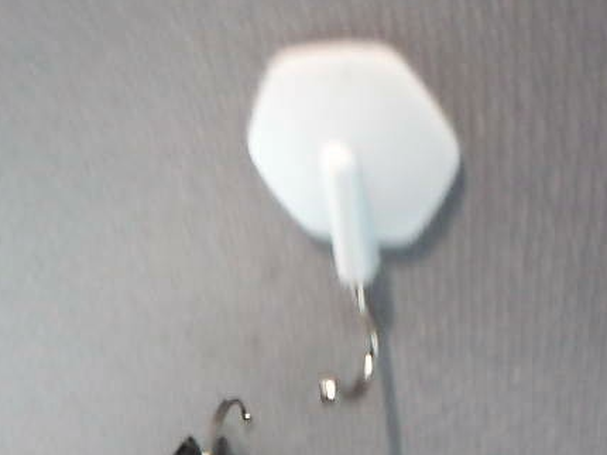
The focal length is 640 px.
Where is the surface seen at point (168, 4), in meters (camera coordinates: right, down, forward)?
(-0.020, -0.033, 0.093)

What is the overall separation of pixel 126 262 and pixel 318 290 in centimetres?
4.2

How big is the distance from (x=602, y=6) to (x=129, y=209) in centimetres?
8.5

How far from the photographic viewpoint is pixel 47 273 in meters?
0.143

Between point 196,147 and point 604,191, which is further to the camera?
point 196,147

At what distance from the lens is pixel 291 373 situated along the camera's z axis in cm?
12.6

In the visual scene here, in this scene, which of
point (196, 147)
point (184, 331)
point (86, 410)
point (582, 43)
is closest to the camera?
point (582, 43)

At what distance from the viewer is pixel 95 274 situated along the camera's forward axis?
0.136 metres

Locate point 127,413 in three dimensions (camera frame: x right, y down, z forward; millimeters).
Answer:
(-44, 46, 160)

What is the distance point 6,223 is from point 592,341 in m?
0.116

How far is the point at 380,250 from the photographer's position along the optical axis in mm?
102

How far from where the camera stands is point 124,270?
13.1 cm

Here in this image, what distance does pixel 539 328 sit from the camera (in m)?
0.098

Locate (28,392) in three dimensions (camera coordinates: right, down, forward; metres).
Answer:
(-0.076, 0.045, 0.176)

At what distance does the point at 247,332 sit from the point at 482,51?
0.071 meters

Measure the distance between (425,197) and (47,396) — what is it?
0.129m

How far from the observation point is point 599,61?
75 mm

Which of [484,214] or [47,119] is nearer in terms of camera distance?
[484,214]

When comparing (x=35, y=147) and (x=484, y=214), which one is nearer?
(x=484, y=214)

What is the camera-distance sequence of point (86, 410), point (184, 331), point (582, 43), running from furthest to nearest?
point (86, 410) > point (184, 331) > point (582, 43)

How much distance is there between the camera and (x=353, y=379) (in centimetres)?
12.0

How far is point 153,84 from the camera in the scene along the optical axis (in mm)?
102
